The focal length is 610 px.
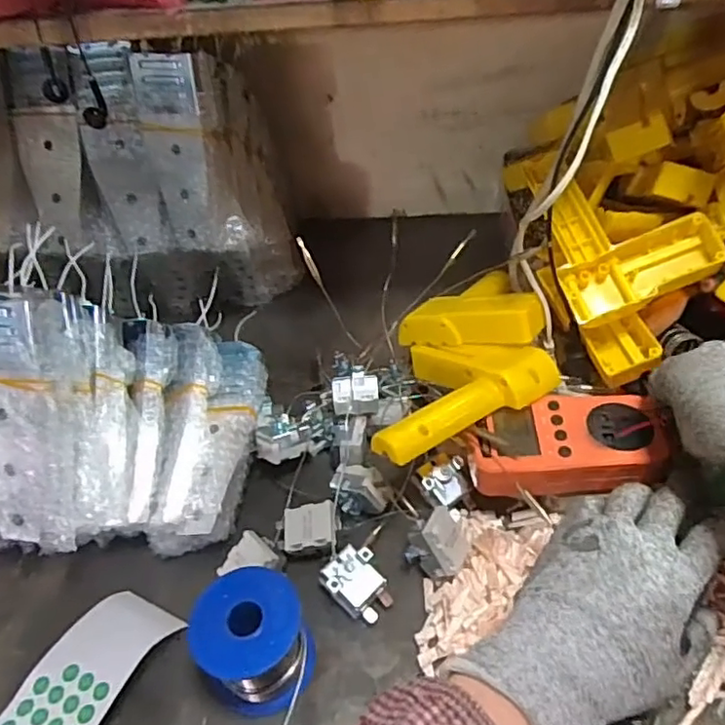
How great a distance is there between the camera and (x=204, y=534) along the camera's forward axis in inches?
16.88

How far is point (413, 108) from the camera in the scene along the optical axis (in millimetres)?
646

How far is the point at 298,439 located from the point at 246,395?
0.06m

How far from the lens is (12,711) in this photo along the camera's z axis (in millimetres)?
358

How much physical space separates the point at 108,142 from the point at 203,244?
0.12m

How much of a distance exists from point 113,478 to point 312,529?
5.74 inches

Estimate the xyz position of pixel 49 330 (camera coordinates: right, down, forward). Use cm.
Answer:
(-18.3, -1.9, 35.5)

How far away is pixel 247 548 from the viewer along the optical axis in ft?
1.34

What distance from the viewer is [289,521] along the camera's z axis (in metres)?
0.43

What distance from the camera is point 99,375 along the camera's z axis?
434 mm

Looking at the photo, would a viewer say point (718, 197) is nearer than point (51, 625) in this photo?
No

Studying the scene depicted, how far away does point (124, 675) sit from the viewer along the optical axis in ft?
1.19

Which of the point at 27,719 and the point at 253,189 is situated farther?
the point at 253,189

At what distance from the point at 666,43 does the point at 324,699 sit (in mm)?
630

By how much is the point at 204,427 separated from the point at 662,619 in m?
0.32

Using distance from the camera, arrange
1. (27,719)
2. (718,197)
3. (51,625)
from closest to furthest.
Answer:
(27,719), (51,625), (718,197)

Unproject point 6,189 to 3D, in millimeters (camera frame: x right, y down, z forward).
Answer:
(-337, -164, 575)

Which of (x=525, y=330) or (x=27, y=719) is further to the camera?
(x=525, y=330)

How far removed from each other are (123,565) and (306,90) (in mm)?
500

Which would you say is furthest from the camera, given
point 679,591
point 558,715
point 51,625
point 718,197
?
point 718,197

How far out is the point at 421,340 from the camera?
500 mm

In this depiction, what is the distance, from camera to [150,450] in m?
0.45

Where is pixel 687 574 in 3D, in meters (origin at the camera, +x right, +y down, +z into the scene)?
(0.168, 0.110, 0.314)
